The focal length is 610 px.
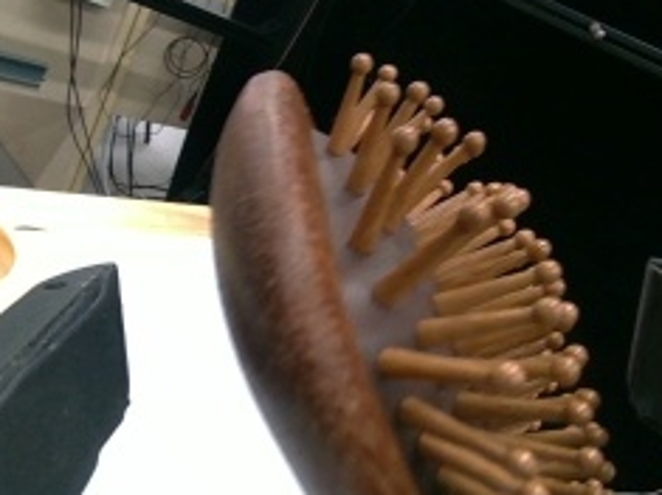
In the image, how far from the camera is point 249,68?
1.424m

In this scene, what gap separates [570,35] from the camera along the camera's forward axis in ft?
3.675

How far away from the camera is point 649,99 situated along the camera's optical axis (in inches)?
42.12

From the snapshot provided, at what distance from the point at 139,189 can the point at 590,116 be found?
1363 mm

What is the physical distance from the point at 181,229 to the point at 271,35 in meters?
0.949

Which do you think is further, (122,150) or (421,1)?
(122,150)

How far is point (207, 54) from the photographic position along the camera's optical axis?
1.675m

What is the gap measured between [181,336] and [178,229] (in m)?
0.183

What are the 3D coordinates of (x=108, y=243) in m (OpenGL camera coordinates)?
(-0.174, 0.003, -0.473)

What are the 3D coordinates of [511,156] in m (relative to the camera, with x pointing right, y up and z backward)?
(0.368, 0.187, -1.261)

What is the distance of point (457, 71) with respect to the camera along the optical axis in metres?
1.342

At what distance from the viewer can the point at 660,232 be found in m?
1.077

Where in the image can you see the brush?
(395,395)

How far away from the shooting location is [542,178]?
1218mm

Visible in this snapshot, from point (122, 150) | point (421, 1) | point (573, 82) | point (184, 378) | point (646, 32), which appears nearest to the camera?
point (184, 378)

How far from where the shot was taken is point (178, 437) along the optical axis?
33.2 centimetres

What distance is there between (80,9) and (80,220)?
3.593ft

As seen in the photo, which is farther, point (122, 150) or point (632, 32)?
point (122, 150)
